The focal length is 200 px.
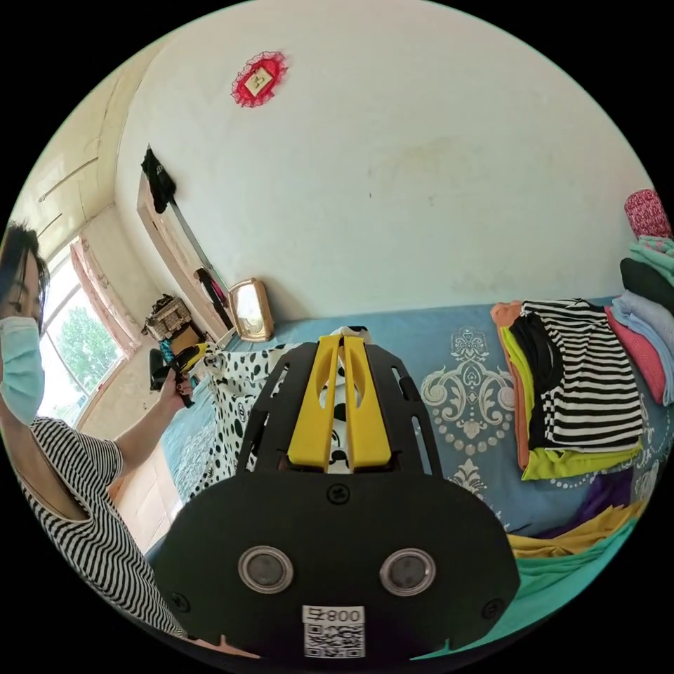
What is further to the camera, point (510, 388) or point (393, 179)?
point (393, 179)

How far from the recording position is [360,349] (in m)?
0.11

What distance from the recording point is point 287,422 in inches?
2.74

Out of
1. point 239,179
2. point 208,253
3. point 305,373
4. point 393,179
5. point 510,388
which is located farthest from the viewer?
point 208,253

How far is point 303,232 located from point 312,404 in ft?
2.31

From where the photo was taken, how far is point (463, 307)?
1.739 feet

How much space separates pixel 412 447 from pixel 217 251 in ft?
4.09

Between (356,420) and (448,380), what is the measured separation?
0.40 m

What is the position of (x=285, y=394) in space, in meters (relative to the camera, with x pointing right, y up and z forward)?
(-0.021, -0.021, 0.079)

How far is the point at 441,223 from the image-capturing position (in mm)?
420

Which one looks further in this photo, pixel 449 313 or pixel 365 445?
pixel 449 313

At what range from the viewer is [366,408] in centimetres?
7.5

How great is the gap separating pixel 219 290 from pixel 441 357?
4.262ft

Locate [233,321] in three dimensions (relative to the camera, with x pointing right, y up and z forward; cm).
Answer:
(-67.9, 14.6, 121.0)

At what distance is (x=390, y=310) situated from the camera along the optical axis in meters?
0.68

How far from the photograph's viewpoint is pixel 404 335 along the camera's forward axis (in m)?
0.56

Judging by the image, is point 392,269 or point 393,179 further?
point 392,269

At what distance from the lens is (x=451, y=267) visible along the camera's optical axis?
0.49 m

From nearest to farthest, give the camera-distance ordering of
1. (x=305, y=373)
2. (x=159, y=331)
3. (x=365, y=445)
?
(x=365, y=445) < (x=305, y=373) < (x=159, y=331)

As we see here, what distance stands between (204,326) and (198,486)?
1902mm

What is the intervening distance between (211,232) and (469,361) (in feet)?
4.12

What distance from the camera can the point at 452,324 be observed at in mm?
502

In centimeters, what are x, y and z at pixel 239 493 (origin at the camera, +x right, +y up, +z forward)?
(-2.7, -4.2, 4.2)
